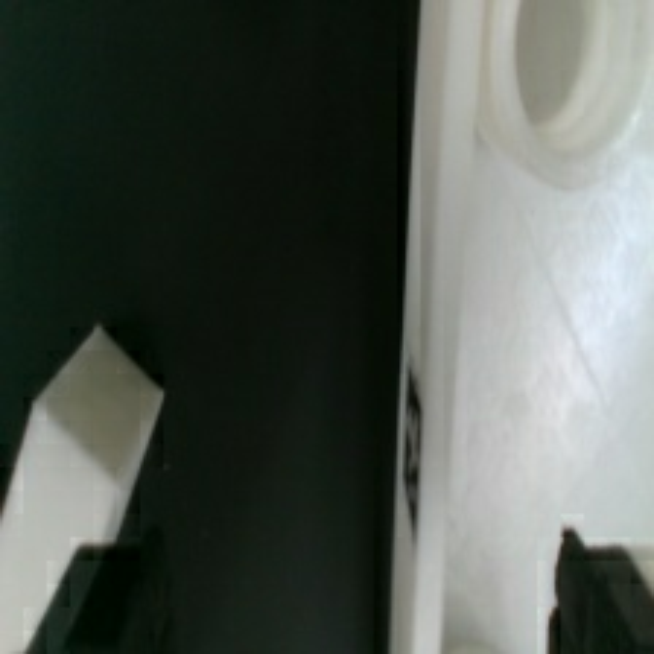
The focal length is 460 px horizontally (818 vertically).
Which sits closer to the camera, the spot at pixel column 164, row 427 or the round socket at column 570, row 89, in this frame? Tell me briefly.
the round socket at column 570, row 89
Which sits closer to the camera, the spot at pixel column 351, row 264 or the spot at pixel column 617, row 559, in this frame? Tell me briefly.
the spot at pixel column 617, row 559
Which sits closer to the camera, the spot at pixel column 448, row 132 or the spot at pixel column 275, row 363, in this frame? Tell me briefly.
the spot at pixel column 448, row 132
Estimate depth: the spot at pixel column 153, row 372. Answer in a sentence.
It's 0.128 m away.
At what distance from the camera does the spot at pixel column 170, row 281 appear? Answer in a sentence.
It's roughly 0.124 m from the lens.
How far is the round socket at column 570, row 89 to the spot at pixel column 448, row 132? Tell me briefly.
About 0.040 m apart.
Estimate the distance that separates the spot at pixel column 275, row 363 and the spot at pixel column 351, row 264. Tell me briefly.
approx 0.026 m
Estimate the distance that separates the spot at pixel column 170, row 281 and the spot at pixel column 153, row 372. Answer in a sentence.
That's roughly 0.016 m.
